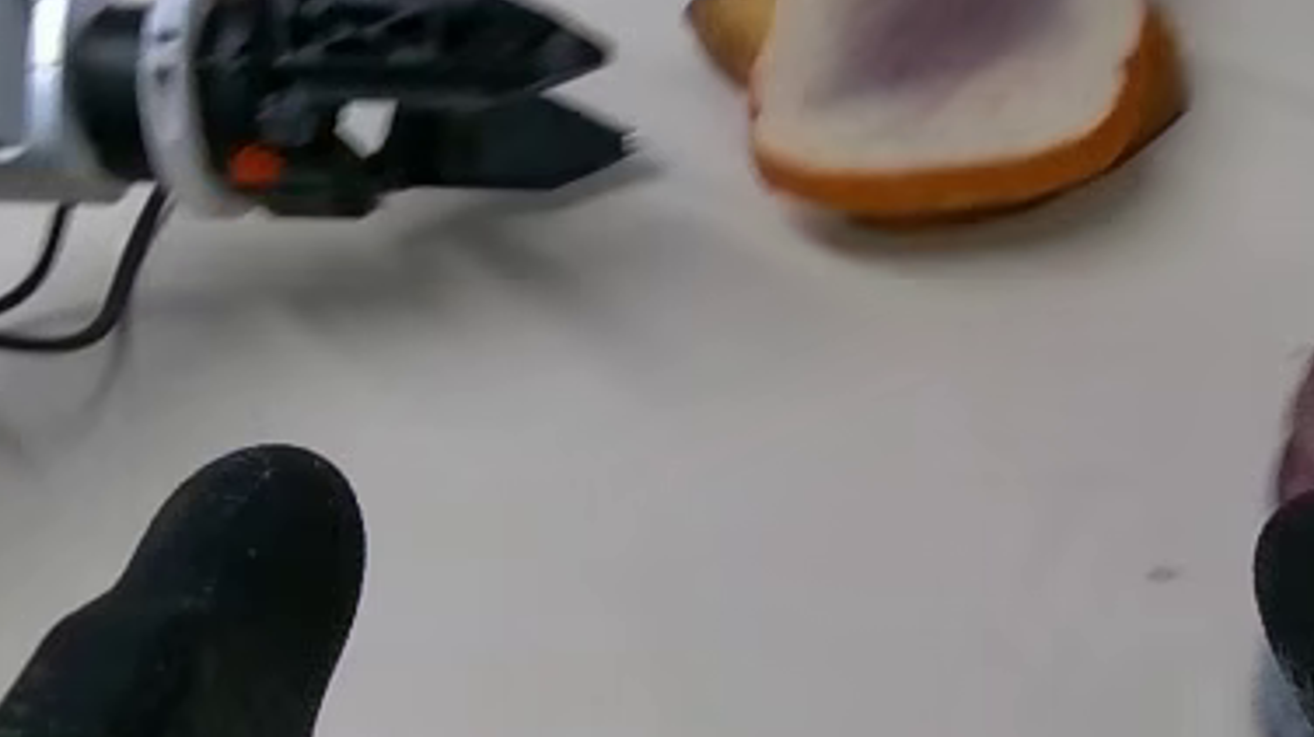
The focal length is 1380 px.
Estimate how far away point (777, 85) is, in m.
0.38
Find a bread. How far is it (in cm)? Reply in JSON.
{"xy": [966, 61], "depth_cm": 35.8}
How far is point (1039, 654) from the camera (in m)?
0.26
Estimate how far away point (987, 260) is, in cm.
33.9
